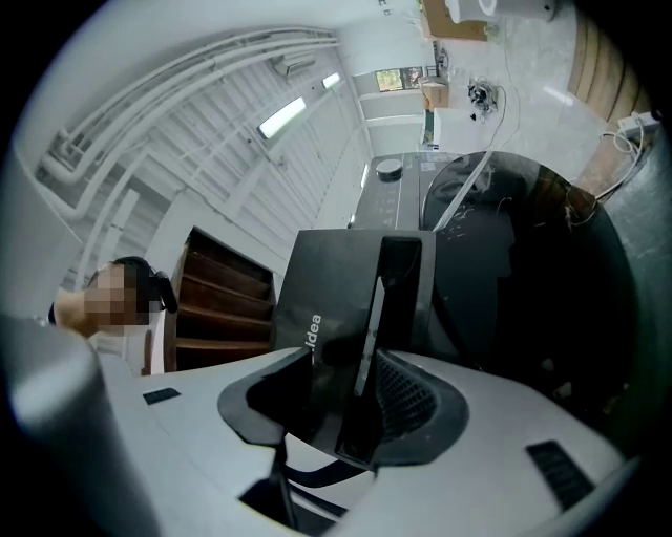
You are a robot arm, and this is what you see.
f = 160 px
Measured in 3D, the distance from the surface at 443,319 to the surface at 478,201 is 20.9 centimetres.
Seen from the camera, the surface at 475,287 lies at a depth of 17.0 centimetres.
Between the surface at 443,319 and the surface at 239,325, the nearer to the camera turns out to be the surface at 443,319.
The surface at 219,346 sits 110.1 centimetres from the camera.
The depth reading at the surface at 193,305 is 110.7 centimetres.
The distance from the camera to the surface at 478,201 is 20.7 centimetres.
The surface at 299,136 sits 243.8 centimetres from the camera.
